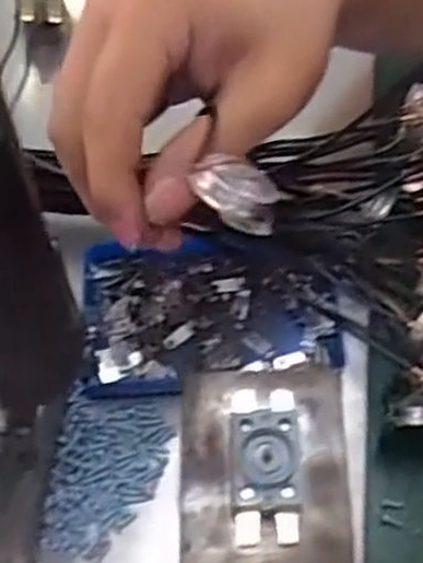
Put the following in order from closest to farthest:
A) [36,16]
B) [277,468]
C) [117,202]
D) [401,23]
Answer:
[117,202] < [277,468] < [401,23] < [36,16]

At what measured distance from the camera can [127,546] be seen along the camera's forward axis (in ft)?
1.11

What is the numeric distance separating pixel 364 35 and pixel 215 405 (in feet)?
0.56

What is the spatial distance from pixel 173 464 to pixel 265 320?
7.6 cm

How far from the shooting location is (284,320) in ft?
1.26

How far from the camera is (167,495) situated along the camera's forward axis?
348 mm

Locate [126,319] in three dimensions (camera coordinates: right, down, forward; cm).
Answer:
(-3.8, 1.7, 38.4)

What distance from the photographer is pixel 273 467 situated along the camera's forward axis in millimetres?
315

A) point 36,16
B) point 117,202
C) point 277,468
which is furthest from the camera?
point 36,16

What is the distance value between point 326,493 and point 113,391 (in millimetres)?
102

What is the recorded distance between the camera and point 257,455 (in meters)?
0.32

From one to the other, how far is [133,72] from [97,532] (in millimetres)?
183

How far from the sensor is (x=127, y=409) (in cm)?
36.5

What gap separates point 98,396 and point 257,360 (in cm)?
7.1

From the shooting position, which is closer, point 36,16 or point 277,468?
point 277,468

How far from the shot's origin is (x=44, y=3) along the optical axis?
469mm

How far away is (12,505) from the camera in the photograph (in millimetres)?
307

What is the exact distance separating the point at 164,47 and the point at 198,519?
0.561 feet

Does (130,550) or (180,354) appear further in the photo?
(180,354)

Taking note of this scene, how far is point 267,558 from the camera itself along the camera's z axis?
0.31 m

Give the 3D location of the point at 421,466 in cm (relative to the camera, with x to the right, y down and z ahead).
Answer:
(9.4, 8.3, 37.7)

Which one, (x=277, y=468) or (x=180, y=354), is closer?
(x=277, y=468)

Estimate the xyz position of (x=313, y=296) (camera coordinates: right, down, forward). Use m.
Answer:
(0.047, 0.007, 0.389)
